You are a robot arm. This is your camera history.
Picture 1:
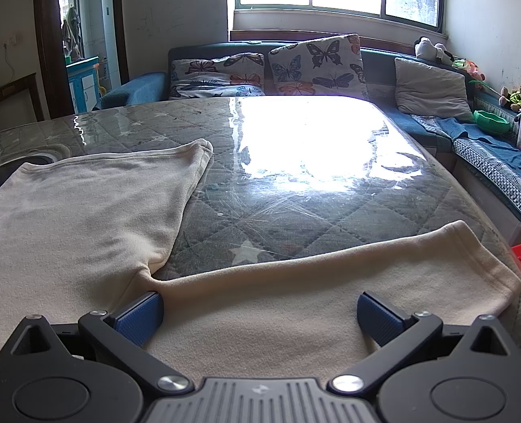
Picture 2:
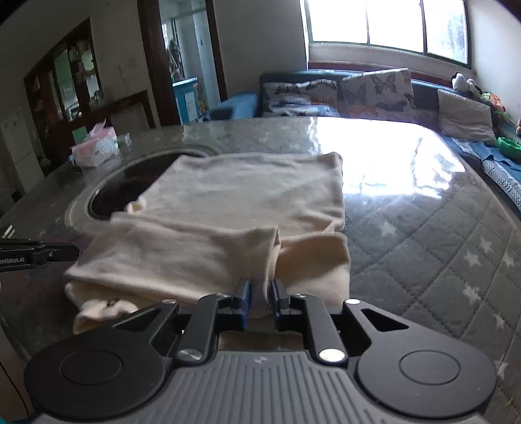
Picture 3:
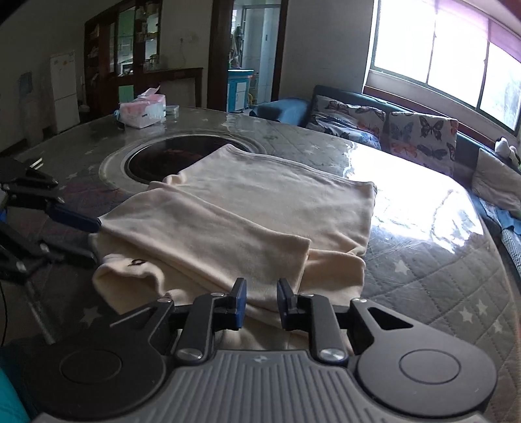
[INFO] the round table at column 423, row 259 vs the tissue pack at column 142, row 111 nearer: round table
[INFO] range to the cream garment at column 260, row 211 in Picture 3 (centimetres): 29.2
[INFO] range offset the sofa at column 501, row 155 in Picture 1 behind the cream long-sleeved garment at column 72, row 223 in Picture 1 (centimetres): 94.0
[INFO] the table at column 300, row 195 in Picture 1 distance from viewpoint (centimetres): 25.1
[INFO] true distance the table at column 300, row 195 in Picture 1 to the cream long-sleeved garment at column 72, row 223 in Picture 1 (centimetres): 19.8
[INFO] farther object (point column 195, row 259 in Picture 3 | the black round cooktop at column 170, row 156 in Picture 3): black round cooktop at column 170, row 156 in Picture 3
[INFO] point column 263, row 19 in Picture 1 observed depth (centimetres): 222.1
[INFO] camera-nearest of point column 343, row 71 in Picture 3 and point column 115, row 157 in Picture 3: point column 115, row 157 in Picture 3
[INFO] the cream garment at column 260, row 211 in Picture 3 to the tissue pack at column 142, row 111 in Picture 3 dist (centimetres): 49.6
